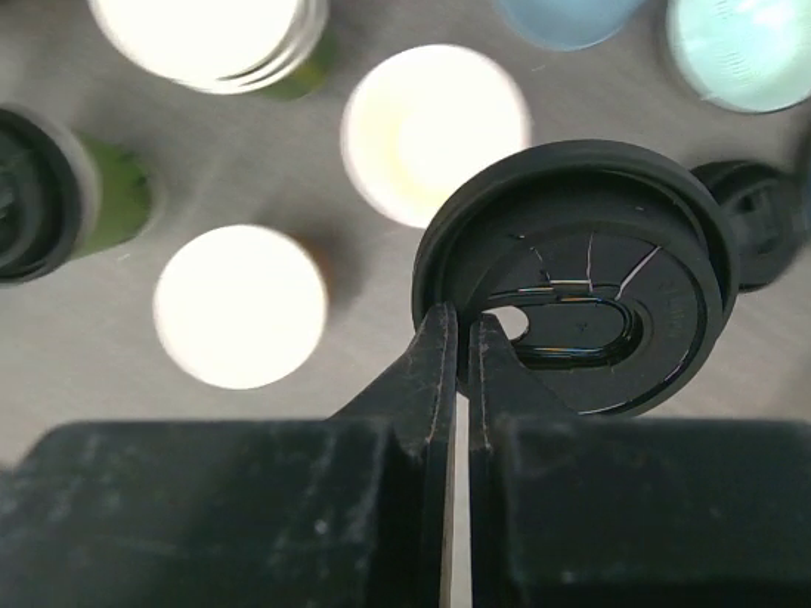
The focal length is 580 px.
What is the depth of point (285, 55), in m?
0.281
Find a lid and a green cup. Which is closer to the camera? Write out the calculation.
Lid: pixel (596, 238), depth: about 12.9 cm
Green cup: pixel (77, 198), depth: about 28.9 cm
Comparison: 12.9 < 28.9
Closer to the camera: lid
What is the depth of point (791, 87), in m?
0.362
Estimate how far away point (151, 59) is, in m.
0.254
